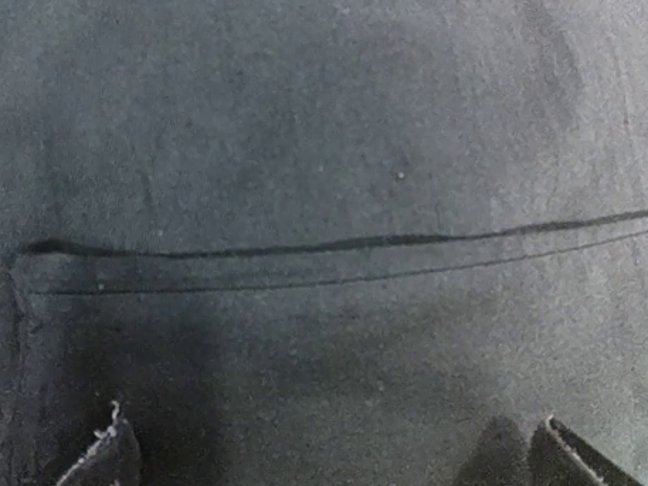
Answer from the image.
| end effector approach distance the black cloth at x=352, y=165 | 0.037 meters |
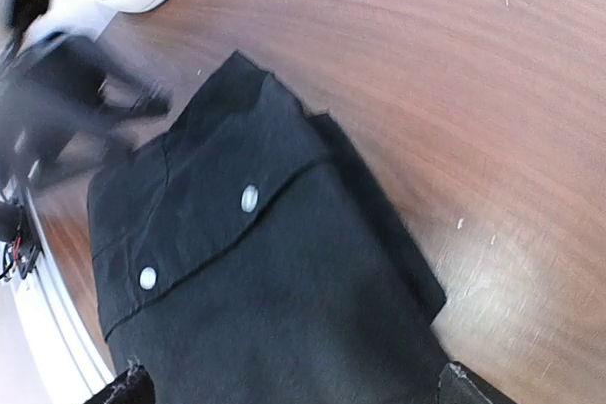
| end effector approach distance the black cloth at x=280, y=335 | 0.064 meters |
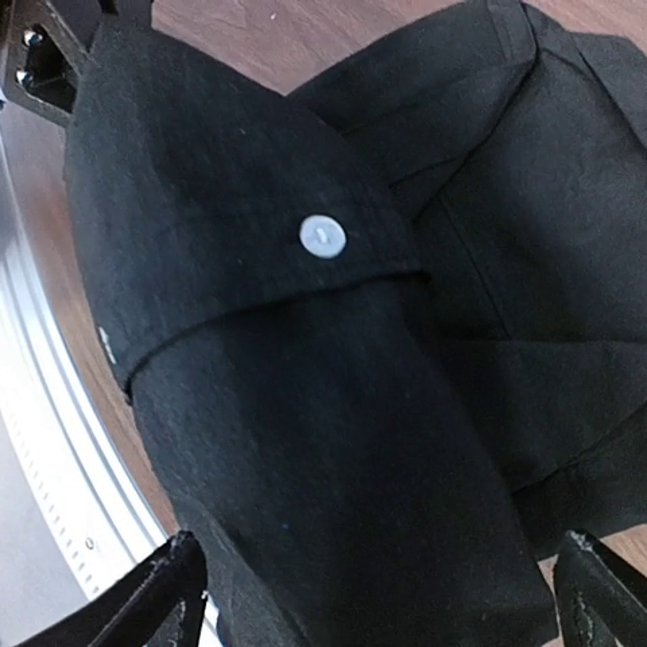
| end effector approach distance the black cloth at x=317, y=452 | 0.017 meters |
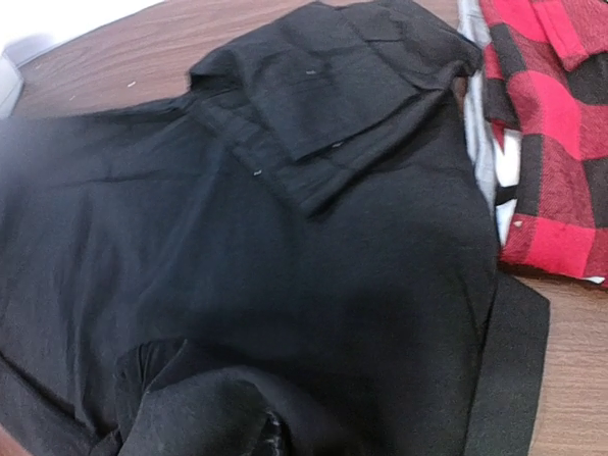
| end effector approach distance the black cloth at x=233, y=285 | 0.115 meters |
